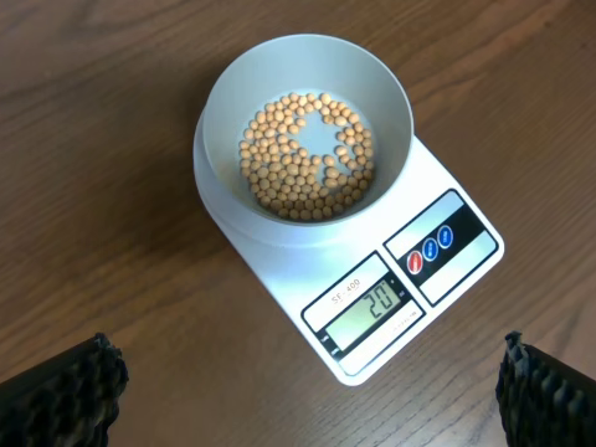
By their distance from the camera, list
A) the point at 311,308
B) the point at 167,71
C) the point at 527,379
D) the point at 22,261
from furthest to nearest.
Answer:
the point at 167,71 → the point at 22,261 → the point at 311,308 → the point at 527,379

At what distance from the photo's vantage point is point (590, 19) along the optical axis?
345mm

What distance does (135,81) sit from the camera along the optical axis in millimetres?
331

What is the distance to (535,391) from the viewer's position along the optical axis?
0.08 metres

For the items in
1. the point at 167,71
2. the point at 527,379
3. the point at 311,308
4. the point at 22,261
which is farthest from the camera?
the point at 167,71

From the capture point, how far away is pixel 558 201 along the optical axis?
303 mm

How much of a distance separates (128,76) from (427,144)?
0.812 feet

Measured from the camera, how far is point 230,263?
293mm

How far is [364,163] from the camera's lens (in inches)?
10.39

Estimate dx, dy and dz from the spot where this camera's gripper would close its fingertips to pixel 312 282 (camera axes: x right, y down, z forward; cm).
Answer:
(0.7, 0.5, 17.2)

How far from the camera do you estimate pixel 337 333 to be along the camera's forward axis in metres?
0.26

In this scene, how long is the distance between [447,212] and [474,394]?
126 millimetres

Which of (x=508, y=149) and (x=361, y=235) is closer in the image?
(x=361, y=235)

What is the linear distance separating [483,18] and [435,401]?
0.32 m

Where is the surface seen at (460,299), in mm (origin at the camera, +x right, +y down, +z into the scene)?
(117, 55, 285)

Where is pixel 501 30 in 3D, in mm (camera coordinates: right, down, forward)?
(177, -169, 342)

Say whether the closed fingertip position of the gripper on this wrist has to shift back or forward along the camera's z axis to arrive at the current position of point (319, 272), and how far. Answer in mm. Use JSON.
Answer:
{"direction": "forward", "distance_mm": 174}

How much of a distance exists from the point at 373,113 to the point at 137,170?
0.18m

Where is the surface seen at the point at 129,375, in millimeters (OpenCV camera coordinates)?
(-113, 103, 275)

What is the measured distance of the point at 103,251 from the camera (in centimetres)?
29.6

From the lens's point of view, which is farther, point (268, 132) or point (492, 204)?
point (492, 204)

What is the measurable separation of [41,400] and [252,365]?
0.21 m

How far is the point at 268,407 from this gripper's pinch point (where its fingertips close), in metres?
0.20

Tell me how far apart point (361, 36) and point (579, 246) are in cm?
24.2

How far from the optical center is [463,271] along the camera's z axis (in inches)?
10.90

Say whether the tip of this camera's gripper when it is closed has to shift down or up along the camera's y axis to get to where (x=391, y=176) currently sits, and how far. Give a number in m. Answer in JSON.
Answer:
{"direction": "up", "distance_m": 0.060}

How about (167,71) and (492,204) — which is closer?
(492,204)
